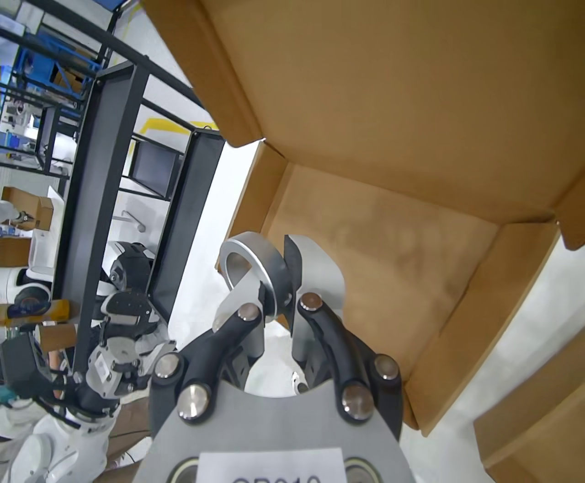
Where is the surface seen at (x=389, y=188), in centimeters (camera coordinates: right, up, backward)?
(13.2, 6.2, -28.1)

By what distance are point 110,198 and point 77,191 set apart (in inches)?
10.38

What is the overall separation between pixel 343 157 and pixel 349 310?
0.202 metres

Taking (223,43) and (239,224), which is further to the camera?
(239,224)

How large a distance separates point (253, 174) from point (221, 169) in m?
0.192

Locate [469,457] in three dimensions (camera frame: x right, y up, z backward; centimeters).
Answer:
(19.8, -23.9, -20.9)

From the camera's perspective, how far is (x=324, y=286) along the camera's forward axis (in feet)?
0.318

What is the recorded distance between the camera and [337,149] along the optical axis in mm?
251

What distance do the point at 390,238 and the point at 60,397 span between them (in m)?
0.462

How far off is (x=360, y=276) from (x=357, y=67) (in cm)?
23.4

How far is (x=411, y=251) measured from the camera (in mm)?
265

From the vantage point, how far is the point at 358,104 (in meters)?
0.179

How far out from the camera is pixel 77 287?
1.741ft

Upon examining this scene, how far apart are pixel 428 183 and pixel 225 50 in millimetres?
237

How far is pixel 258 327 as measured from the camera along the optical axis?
8.3 cm

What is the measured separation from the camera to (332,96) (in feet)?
0.613

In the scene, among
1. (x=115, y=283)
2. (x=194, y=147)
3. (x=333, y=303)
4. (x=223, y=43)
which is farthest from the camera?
(x=115, y=283)

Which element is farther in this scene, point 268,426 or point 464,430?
point 464,430

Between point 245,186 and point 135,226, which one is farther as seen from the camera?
point 135,226

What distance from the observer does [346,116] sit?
0.647ft

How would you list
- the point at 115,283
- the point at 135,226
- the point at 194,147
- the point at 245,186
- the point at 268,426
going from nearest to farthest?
the point at 268,426
the point at 245,186
the point at 194,147
the point at 115,283
the point at 135,226

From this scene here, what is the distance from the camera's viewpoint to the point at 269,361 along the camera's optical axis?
1.215 ft

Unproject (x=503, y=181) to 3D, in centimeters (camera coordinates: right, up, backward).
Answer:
(16.7, 4.3, -15.8)
